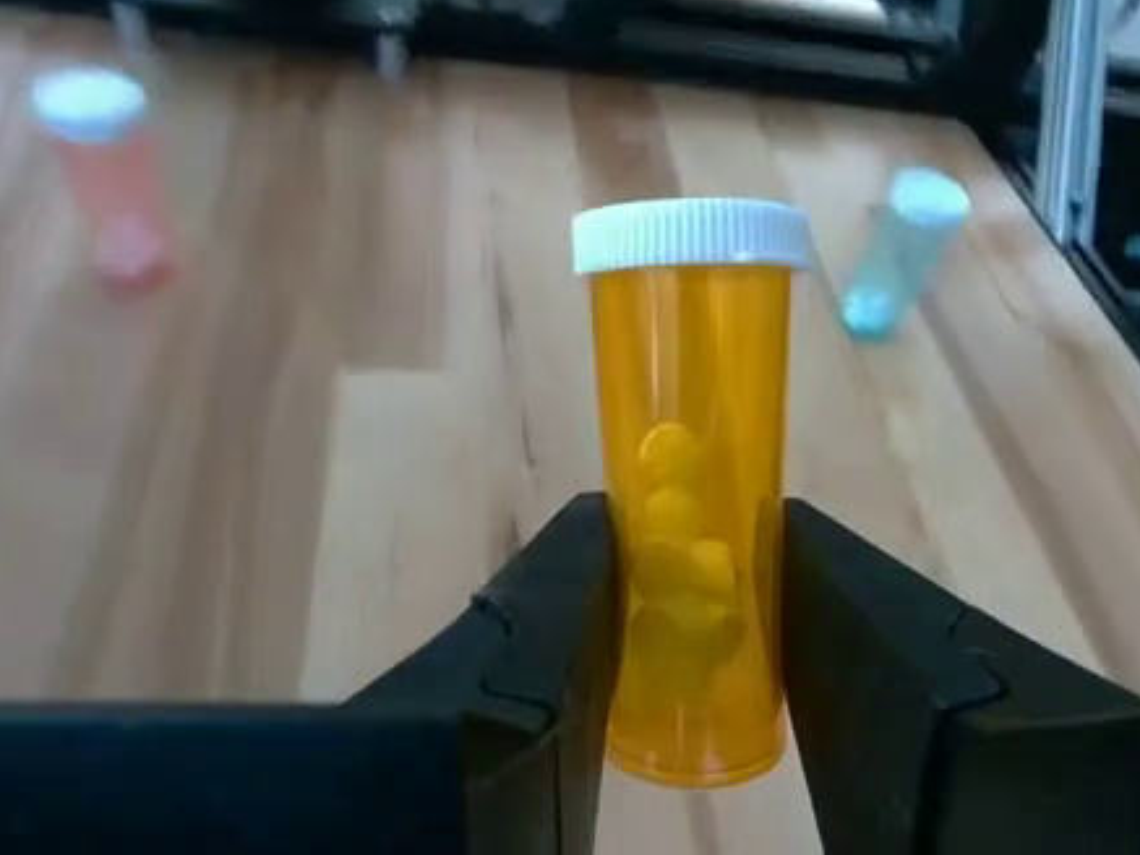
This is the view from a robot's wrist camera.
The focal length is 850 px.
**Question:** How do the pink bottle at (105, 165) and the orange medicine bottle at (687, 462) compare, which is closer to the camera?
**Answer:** orange medicine bottle

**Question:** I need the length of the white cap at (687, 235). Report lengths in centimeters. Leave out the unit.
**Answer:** 2.6

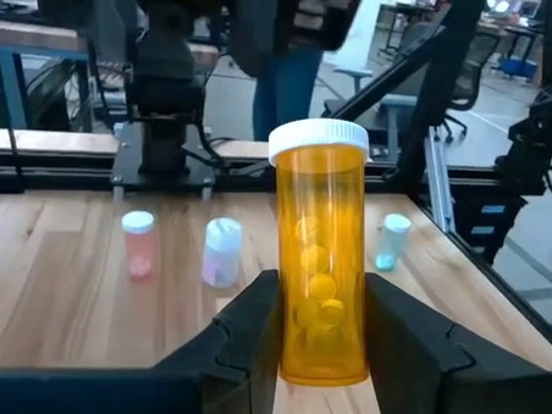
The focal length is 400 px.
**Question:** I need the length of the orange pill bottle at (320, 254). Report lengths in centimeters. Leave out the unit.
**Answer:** 6.3

